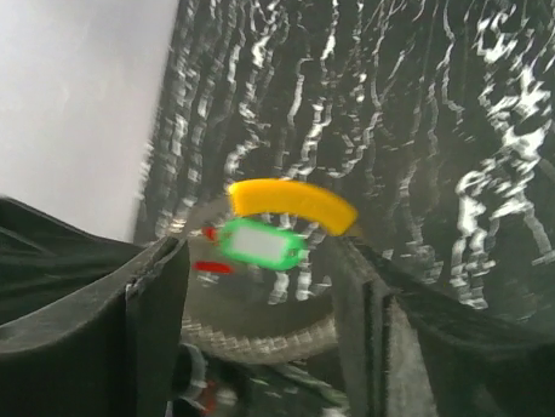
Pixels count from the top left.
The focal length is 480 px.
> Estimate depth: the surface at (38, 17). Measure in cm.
69.6 cm
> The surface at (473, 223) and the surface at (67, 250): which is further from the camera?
the surface at (473, 223)
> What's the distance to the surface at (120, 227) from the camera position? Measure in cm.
83.9 cm
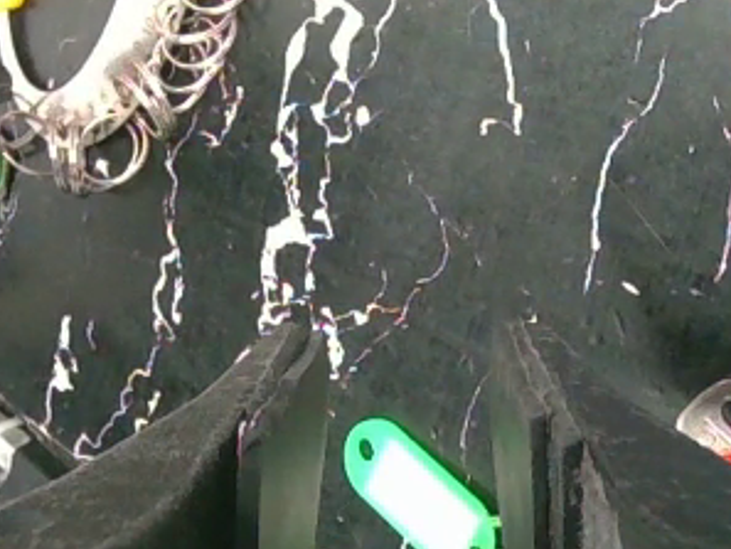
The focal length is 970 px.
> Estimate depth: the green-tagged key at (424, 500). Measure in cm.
24.1 cm
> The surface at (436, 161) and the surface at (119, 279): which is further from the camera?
the surface at (119, 279)
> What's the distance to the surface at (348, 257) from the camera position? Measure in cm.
25.0 cm
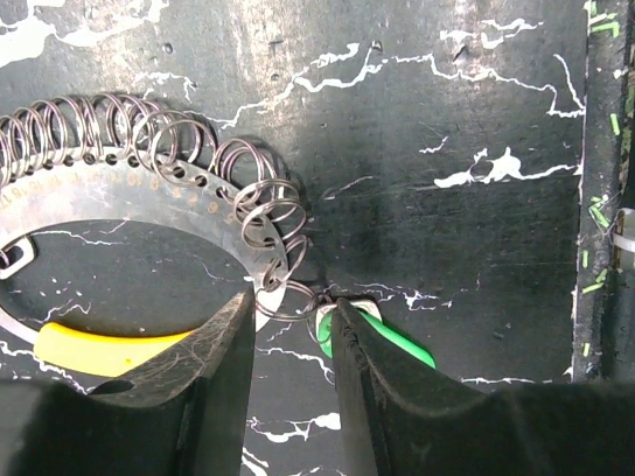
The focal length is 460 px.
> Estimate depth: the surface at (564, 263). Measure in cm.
15.5 cm
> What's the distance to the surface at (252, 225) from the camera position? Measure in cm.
16.2 cm
